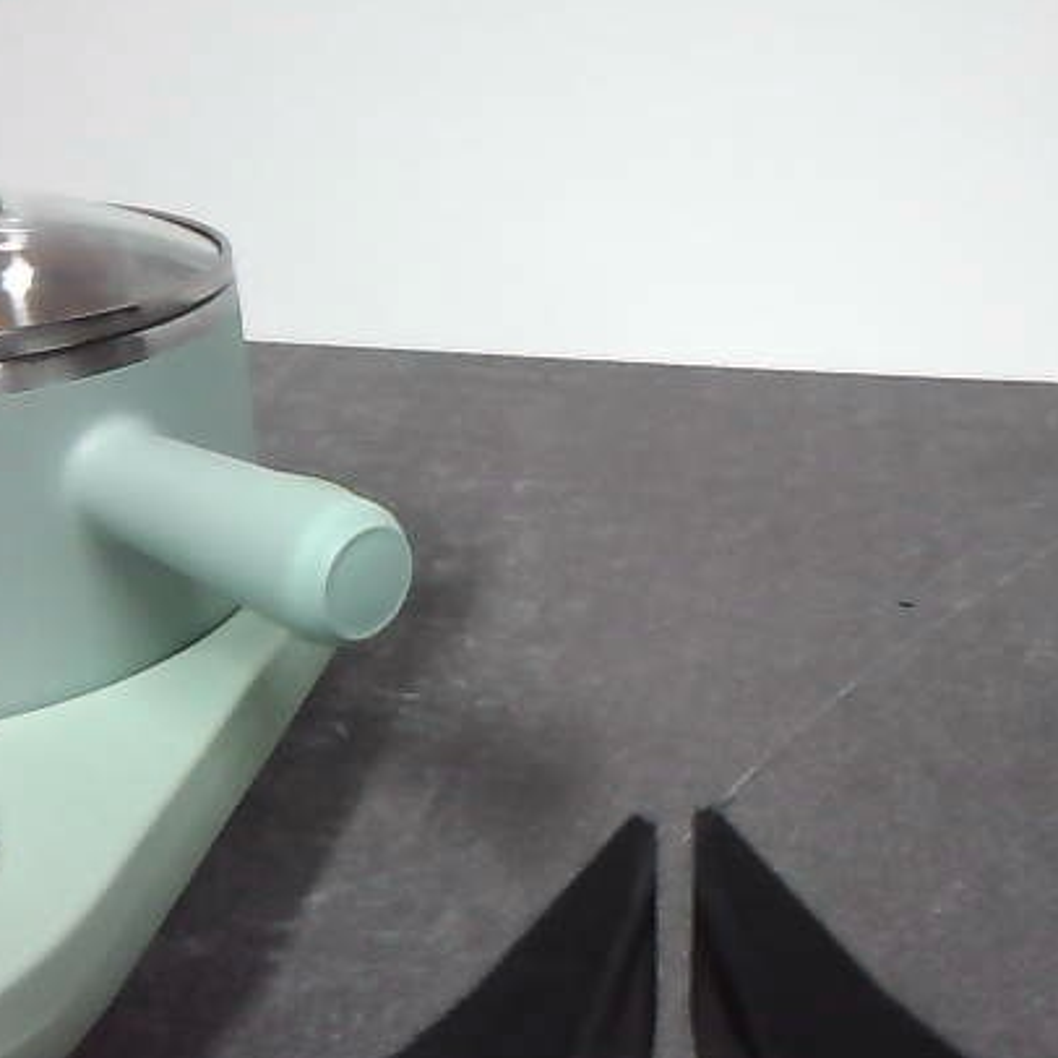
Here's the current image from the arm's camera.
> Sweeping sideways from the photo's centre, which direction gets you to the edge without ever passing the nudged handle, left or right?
right
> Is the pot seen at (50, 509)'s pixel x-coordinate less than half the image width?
yes
